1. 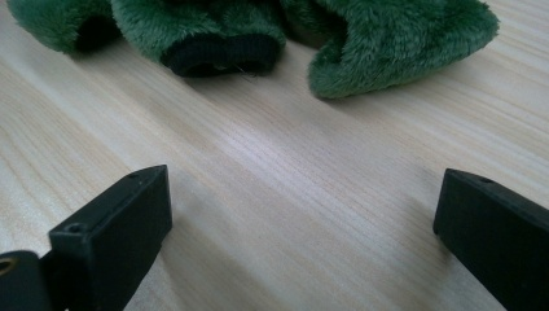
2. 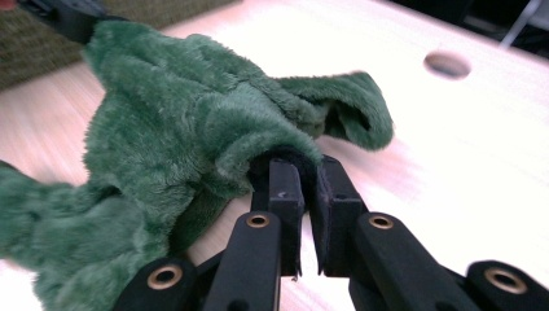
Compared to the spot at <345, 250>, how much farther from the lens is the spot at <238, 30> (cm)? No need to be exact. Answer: 30 centimeters
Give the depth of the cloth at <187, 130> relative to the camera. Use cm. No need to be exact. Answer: 13 centimeters
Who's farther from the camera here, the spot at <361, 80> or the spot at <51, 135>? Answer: the spot at <51, 135>
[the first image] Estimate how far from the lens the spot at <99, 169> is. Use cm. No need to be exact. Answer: 11 centimeters
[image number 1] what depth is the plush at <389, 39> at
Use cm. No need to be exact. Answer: 10 centimeters
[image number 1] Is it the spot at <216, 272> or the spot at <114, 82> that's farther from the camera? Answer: the spot at <114, 82>
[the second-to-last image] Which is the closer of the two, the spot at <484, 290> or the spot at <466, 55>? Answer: the spot at <484, 290>
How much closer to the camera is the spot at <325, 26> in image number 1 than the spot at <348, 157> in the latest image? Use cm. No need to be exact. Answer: 12 centimeters
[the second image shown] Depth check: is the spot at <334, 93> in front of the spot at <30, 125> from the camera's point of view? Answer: yep
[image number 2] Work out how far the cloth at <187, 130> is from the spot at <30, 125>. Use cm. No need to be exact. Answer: 24 centimeters
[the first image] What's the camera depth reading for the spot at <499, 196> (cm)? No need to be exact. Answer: 6 centimeters
